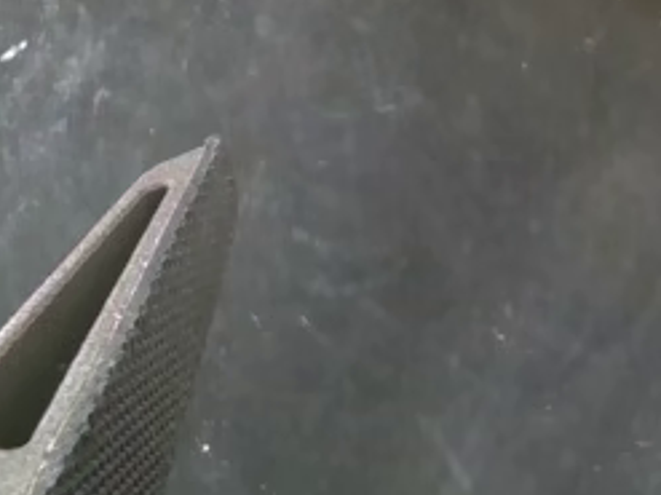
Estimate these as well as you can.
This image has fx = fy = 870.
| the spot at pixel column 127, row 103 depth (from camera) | 32 centimetres. |
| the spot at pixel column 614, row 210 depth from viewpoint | 26 centimetres. |
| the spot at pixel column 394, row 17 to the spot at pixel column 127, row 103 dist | 10 centimetres. |
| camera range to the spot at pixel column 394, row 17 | 29 centimetres. |
